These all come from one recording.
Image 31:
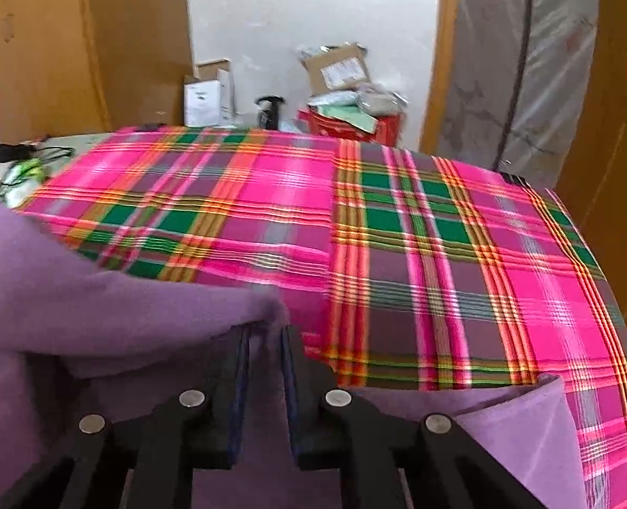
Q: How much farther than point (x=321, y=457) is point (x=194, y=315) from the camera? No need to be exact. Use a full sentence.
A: The front-to-back separation from point (x=321, y=457) back to point (x=194, y=315) is 6 cm.
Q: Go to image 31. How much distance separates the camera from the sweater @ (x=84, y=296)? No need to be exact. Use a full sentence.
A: Measured from the camera, the sweater @ (x=84, y=296) is 12 cm away.
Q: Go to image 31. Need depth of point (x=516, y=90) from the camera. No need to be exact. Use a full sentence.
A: The camera's distance to point (x=516, y=90) comes out to 115 cm.
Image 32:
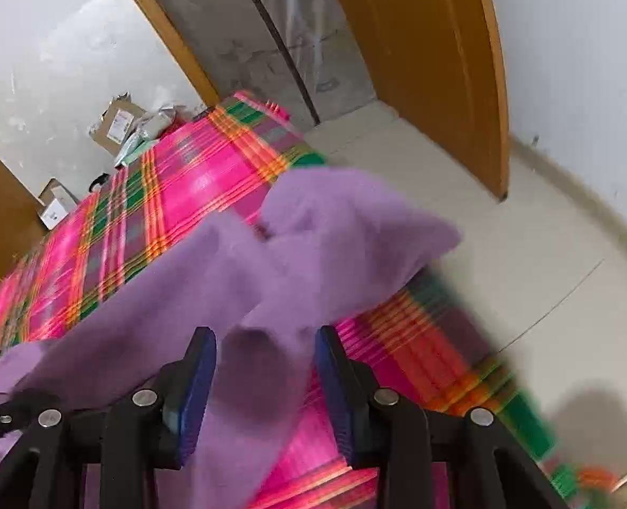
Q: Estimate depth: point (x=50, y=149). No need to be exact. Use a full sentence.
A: From the lens, point (x=50, y=149) is about 106 cm away.
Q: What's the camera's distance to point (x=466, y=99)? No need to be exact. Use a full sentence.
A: From the viewpoint of this photo, point (x=466, y=99) is 90 cm away.
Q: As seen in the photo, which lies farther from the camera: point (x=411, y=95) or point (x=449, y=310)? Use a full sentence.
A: Seen from the camera, of point (x=411, y=95) and point (x=449, y=310) the further one is point (x=411, y=95).
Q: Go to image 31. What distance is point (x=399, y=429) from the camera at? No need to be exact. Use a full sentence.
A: The camera's distance to point (x=399, y=429) comes out to 7 cm.
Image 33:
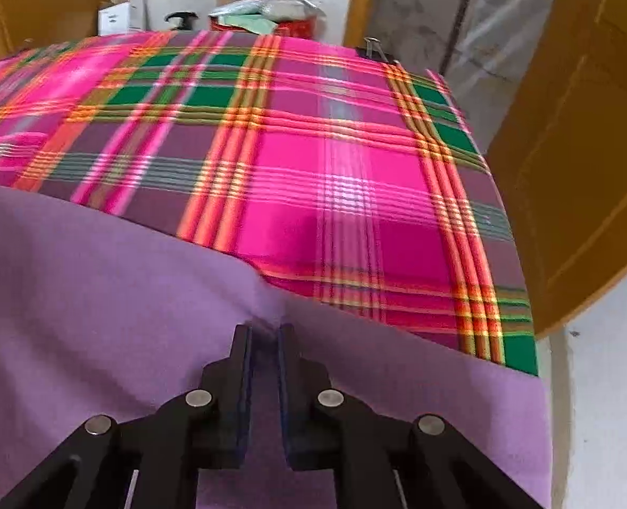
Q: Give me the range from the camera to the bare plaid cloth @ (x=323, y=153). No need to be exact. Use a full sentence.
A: From the viewpoint of this photo, the bare plaid cloth @ (x=323, y=153) is 21 cm away.
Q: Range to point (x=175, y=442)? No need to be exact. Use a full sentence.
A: As far as I can tell, point (x=175, y=442) is 6 cm from the camera.
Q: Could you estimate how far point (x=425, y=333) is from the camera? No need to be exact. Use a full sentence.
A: In camera coordinates, point (x=425, y=333) has a depth of 15 cm.
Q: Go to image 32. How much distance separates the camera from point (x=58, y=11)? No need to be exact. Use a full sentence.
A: Point (x=58, y=11) is at a depth of 71 cm.
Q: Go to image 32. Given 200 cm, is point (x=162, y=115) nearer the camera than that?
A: Yes
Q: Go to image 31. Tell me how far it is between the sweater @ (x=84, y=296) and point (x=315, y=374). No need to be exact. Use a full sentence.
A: The distance from the sweater @ (x=84, y=296) to point (x=315, y=374) is 11 cm.
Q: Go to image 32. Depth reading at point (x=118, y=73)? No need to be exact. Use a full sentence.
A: Point (x=118, y=73) sits 100 cm from the camera.
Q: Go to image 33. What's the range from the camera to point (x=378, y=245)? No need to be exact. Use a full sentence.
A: Looking through the camera, point (x=378, y=245) is about 17 cm away.
